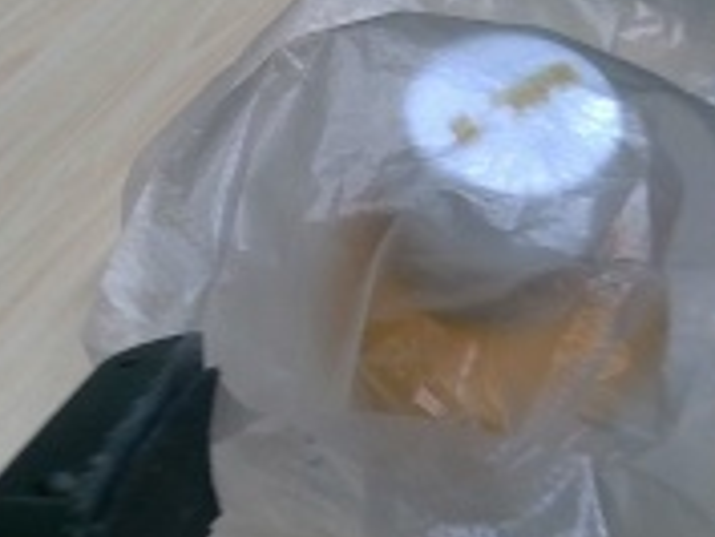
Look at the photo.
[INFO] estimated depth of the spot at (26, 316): 0.300 m
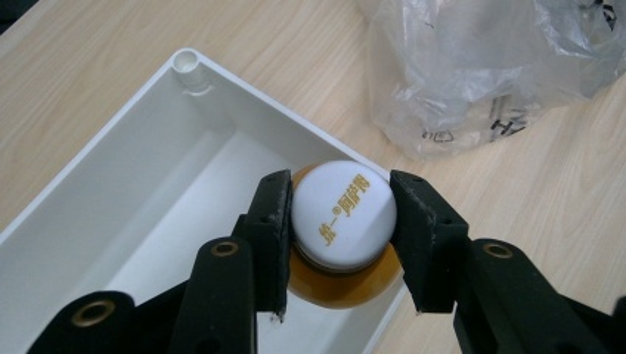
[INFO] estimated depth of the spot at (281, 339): 0.231 m
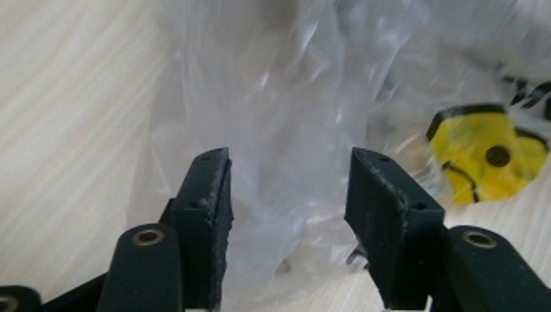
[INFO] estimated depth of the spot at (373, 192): 0.089 m
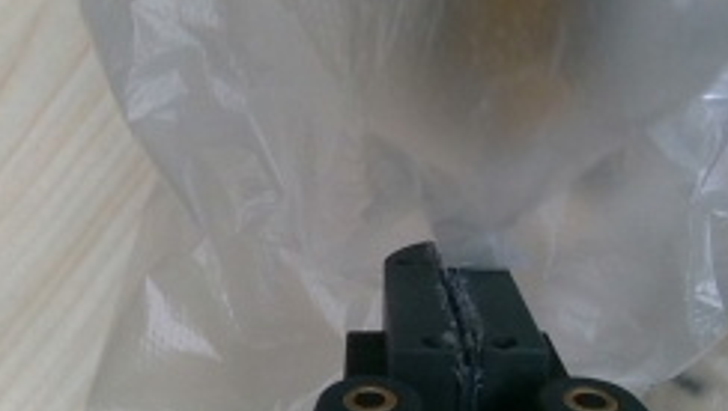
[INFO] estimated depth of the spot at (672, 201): 0.126 m
